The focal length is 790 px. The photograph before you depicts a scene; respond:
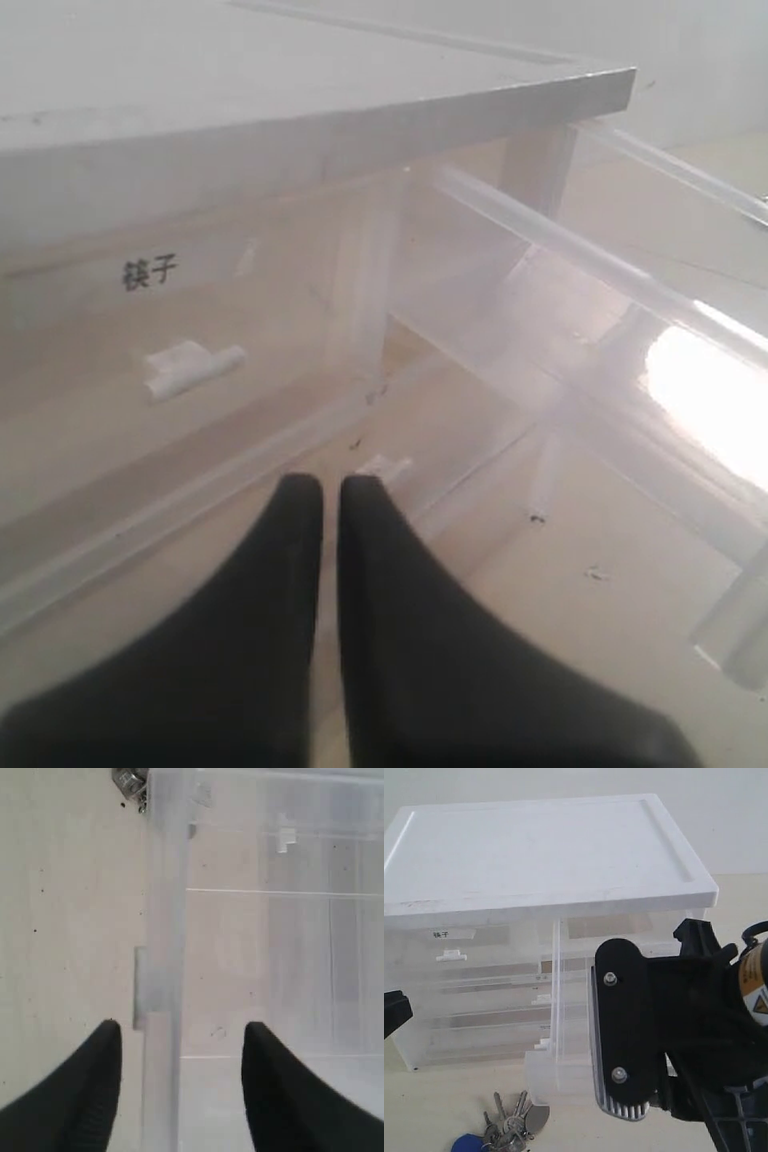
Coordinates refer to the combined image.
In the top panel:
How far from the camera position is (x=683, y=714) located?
33.5 cm

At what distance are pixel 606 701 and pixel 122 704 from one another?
3.5 cm

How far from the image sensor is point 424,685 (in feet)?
0.203

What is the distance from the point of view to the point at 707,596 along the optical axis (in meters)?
0.398

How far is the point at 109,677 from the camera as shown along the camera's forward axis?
66mm

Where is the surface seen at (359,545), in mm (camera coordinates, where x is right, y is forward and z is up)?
(-3, 92, -19)

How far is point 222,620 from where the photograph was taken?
7.6cm

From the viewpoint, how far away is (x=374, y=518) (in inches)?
3.91

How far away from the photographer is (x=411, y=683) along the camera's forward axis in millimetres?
63

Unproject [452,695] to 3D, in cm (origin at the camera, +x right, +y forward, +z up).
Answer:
(0.5, 6.0, -2.3)

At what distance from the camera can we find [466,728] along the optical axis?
0.176ft
